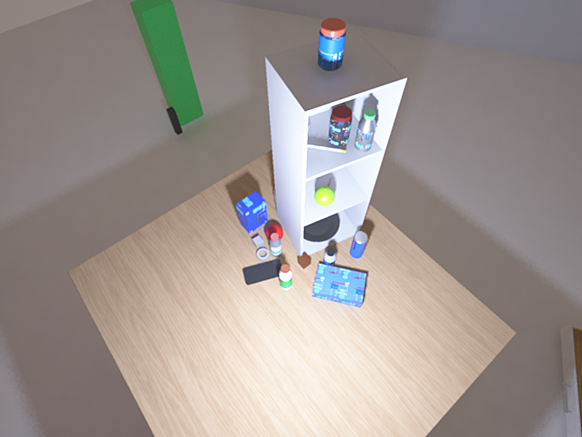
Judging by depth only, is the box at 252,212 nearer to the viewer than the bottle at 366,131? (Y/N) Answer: N.
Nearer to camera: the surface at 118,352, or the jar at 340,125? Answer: The jar at 340,125.
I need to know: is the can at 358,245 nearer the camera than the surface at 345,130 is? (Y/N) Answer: N.
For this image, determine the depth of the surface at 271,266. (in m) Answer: 1.43m.
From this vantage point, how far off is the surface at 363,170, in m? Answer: 1.25m.
